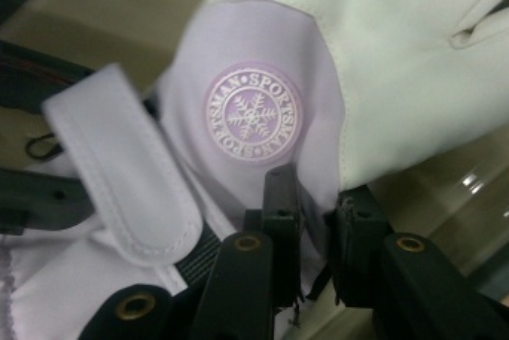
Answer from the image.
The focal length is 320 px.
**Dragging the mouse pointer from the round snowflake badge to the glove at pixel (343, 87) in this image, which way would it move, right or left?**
Right.

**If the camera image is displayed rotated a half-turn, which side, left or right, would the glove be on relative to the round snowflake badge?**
Left.

